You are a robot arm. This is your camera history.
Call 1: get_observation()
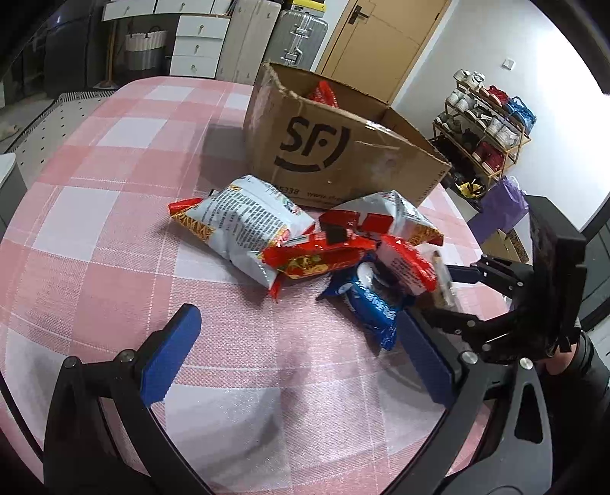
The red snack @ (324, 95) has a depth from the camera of 28 centimeters.
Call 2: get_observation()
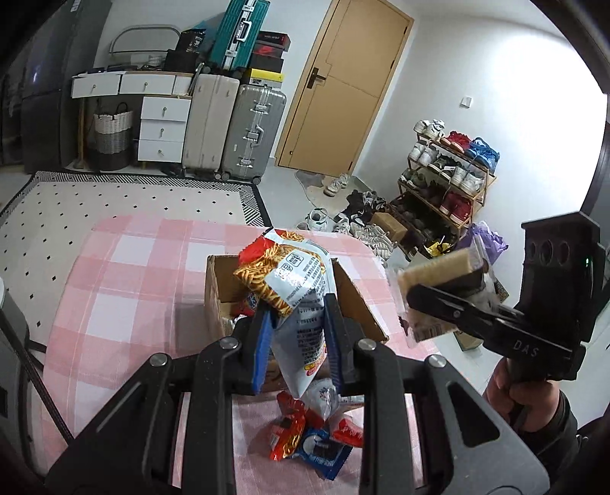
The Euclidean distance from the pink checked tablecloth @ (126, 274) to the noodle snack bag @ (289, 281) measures 46 centimeters.
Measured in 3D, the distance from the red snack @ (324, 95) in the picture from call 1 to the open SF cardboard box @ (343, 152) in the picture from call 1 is 13 centimeters.
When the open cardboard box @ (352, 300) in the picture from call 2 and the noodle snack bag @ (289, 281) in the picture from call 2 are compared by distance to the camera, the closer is the noodle snack bag.
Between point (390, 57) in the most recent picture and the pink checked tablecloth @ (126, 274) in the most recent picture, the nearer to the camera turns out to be the pink checked tablecloth @ (126, 274) in the most recent picture.
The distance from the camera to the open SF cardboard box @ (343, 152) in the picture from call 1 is 22 centimeters.
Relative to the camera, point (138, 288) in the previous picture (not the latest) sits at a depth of 16 centimeters.
